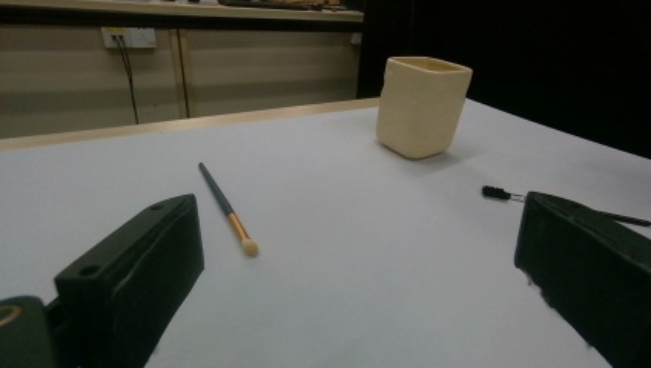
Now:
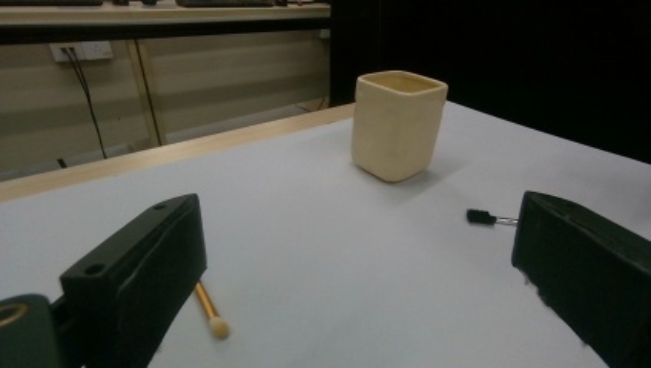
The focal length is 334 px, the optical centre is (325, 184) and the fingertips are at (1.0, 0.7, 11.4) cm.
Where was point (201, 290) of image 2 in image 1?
[234, 217]
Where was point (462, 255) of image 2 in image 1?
[476, 221]
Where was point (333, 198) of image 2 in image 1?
[357, 167]
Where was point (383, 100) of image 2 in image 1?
[410, 78]
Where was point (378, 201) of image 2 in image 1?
[399, 174]
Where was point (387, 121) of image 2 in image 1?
[414, 98]
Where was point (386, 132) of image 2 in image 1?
[411, 109]
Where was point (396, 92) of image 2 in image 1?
[424, 71]
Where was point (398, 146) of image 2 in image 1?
[421, 122]
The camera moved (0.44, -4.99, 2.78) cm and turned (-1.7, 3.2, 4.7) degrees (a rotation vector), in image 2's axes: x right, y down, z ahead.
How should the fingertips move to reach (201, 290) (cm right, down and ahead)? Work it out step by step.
In image 1: (234, 217)
Lens distortion: small
Without the rotation = (234, 217) rotated by (1.7, -3.2, -4.7) degrees = (217, 216)
Disparity in y = 216 - 290 = -74 px
Pixels from centre = 216 - 184 = 32 px
Depth = (focal length · move down - pixels from centre · move ahead) / disparity = (334 · (-4.99) - 32 · 2.78) / (-74) = (-1666.66 - 88.96) / (-74) = -1755.62 / (-74) = 23.7 cm
Right of the camera = (x - centre x) · depth / focal length = (201 - 325) · 23.7 / 334 = -8.8 cm
Down from the camera = (y - centre y) · depth / focal length = (290 - 184) · 23.7 / 334 = 7.5 cm
Offset = (right, down, depth) - fingertips = (-8.8, 7.5, 23.7) - (1.0, 0.7, 11.4) = (-9.8, 6.8, 12.3) cm
Between the fingers? no
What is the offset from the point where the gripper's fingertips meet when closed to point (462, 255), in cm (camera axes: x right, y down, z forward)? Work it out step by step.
In image 1: (476, 221)
Lens distortion: small
Without the rotation = (476, 221) rotated by (1.7, -3.2, -4.7) degrees = (456, 199)
Disparity in y = 199 - 255 = -56 px
Pixels from centre = 199 - 184 = 15 px
Depth = (focal length · move down - pixels from centre · move ahead) / disparity = (334 · (-4.99) - 15 · 2.78) / (-56) = (-1666.66 - 41.7) / (-56) = -1708.36 / (-56) = 30.5 cm
Right of the camera = (x - centre x) · depth / focal length = (462 - 325) · 30.5 / 334 = 12.5 cm
Down from the camera = (y - centre y) · depth / focal length = (255 - 184) · 30.5 / 334 = 6.5 cm
Offset = (right, down, depth) - fingertips = (12.5, 6.5, 30.5) - (1.0, 0.7, 11.4) = (11.5, 5.8, 19.1) cm
Between the fingers? no
